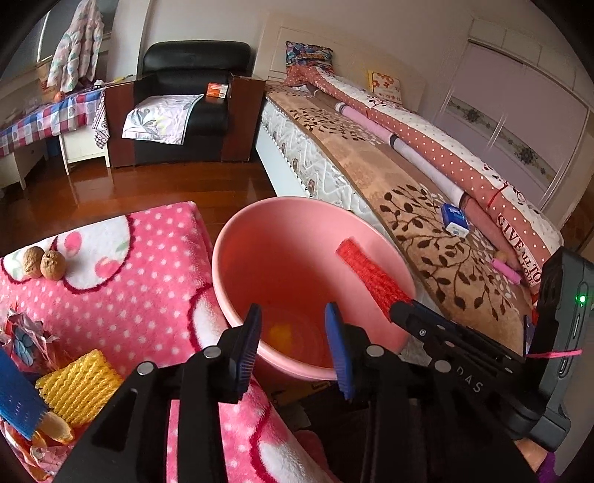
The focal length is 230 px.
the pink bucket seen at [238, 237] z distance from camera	24.5cm.
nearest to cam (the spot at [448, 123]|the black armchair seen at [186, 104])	The black armchair seen at [186, 104].
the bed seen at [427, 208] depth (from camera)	45.0cm.
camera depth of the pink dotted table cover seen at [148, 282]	19.5cm.
